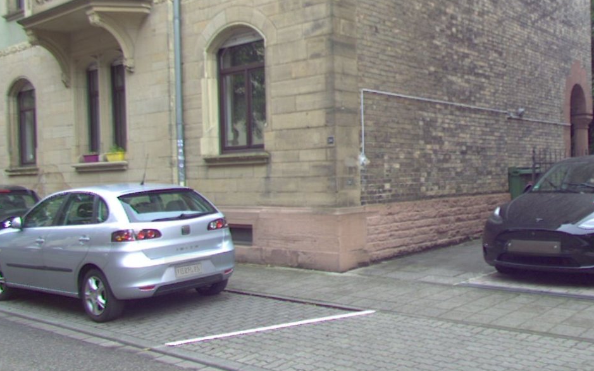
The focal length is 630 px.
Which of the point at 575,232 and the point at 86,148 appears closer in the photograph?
the point at 575,232

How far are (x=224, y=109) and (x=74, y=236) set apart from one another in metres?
4.36

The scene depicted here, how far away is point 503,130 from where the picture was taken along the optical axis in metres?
12.7

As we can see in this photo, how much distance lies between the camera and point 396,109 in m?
10.1

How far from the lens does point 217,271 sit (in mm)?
7689

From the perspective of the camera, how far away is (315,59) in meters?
9.32

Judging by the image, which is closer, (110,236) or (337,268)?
(110,236)

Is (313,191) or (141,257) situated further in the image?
(313,191)

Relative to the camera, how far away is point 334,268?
9071mm

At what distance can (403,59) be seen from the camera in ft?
33.5

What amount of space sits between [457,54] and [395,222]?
355 cm

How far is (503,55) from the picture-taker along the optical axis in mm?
12675

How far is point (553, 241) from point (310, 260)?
3.68 metres

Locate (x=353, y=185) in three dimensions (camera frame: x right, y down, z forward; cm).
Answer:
(85, 0, 932)

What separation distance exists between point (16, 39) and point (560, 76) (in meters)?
13.6

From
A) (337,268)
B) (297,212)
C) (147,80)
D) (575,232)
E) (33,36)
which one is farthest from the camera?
(33,36)

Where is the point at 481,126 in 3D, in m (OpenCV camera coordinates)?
(3.61, -1.13, 11.99)

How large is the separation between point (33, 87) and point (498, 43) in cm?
1100

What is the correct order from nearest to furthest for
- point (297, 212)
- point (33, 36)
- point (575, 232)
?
point (575, 232)
point (297, 212)
point (33, 36)

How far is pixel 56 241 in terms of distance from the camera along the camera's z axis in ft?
25.6

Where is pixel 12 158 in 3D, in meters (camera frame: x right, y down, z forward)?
(-6.83, -0.64, 16.96)

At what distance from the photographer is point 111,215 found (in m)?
7.20

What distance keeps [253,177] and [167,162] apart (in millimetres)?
2126
